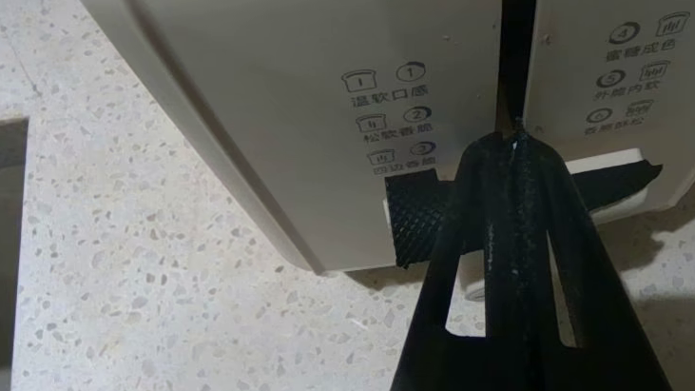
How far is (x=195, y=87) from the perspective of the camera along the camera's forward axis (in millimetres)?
99

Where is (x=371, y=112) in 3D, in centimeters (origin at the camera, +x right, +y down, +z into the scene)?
(0.4, -1.4, 10.5)

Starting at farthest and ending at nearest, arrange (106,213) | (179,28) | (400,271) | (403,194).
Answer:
(106,213)
(400,271)
(403,194)
(179,28)

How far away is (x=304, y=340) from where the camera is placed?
217 mm

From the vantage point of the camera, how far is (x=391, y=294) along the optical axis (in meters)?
0.216

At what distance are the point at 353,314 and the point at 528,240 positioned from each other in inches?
5.11

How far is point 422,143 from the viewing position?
0.114 meters

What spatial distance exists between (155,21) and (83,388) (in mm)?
177

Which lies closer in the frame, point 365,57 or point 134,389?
point 365,57

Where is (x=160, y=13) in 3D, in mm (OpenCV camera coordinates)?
(-24, -24, 86)

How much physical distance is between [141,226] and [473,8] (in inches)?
7.38

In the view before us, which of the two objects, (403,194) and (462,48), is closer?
(462,48)

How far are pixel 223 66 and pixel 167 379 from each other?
156 millimetres

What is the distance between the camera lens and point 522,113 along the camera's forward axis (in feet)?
0.355

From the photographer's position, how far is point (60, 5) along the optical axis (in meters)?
0.286

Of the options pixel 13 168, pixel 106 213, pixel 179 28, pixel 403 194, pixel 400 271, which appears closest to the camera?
pixel 179 28

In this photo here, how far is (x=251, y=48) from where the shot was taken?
0.091 meters

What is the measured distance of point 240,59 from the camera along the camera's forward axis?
3.67 inches

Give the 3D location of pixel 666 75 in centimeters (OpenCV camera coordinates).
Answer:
(5.7, -2.1, 10.1)

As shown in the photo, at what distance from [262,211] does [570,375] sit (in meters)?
0.083

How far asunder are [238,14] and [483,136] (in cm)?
5.0

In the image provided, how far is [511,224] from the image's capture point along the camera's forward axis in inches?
3.81

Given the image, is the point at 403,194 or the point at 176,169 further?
the point at 176,169
